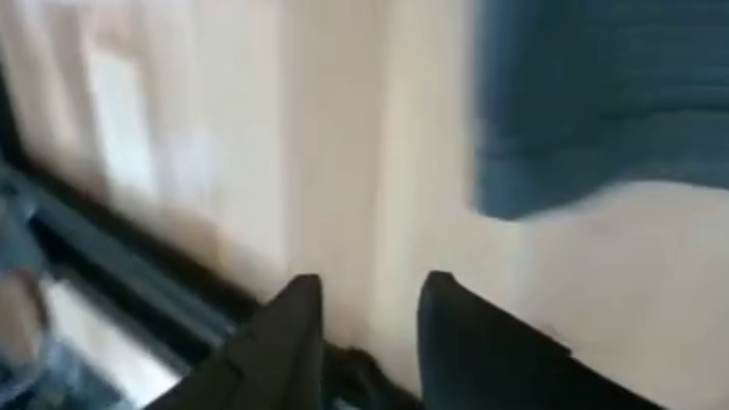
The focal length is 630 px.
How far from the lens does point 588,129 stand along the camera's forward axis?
0.514 ft

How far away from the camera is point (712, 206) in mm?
157

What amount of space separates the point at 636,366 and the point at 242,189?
156 millimetres

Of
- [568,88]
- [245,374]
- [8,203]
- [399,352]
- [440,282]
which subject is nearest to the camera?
[245,374]

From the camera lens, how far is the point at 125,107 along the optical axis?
0.290 m

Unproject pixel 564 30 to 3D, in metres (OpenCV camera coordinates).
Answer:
(0.044, -0.039, 0.147)

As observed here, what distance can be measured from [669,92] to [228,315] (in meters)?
0.205

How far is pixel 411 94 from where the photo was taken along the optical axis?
0.192 metres

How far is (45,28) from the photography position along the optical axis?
0.306m

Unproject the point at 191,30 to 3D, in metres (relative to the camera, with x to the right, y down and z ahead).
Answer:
(-0.068, -0.069, 0.240)

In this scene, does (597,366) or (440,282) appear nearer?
(440,282)

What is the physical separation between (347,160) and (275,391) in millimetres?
157

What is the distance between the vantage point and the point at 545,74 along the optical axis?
153 mm

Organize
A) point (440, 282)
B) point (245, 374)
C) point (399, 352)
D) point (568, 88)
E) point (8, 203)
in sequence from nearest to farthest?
1. point (245, 374)
2. point (440, 282)
3. point (568, 88)
4. point (399, 352)
5. point (8, 203)

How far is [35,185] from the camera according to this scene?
0.367 meters

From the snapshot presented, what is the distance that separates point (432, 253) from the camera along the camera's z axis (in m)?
0.213

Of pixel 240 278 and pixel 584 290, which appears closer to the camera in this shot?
pixel 584 290

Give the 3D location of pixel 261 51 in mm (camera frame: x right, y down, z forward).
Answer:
(-37, -55, 222)

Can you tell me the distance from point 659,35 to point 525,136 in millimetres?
37

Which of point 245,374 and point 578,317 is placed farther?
point 578,317

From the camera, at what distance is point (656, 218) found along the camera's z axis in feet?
0.544

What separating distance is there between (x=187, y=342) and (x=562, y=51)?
24.7cm

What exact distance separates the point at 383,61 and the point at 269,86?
5.2cm
